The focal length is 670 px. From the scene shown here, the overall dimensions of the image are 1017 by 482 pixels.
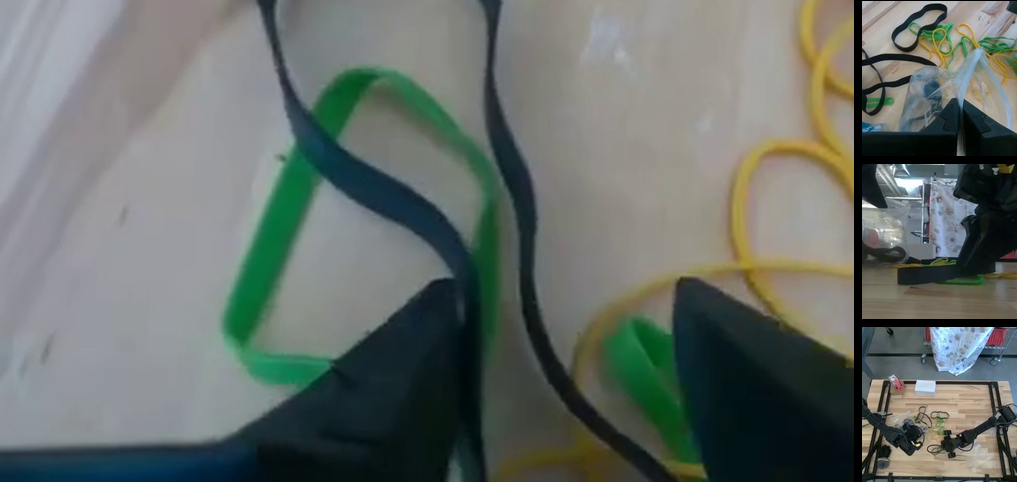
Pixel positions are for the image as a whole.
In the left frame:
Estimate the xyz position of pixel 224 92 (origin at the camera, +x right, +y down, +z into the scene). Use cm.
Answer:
(-3.7, -2.7, 12.8)

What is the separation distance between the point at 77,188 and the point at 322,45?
0.049 m

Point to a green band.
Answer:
[275, 237]

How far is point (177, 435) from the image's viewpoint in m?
0.116

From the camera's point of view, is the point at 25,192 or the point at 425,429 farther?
the point at 25,192

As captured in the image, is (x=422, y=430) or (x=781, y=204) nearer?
(x=422, y=430)

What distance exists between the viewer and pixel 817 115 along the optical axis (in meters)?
0.123

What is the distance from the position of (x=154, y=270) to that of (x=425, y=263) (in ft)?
0.151

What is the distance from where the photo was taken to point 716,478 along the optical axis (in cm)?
8.8

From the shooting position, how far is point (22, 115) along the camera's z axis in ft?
0.421

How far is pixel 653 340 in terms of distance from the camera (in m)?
0.114

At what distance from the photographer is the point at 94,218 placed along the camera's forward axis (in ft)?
0.406

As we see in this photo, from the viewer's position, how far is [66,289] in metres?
0.121

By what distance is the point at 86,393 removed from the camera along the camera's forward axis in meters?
0.118

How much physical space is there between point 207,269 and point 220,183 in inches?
0.60

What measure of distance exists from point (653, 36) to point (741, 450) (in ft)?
0.271

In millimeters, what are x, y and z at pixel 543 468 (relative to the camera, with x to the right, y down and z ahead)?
(20, 37, 112)

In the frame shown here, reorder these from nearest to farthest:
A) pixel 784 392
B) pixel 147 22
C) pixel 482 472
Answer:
1. pixel 784 392
2. pixel 482 472
3. pixel 147 22

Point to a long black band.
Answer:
(381, 34)
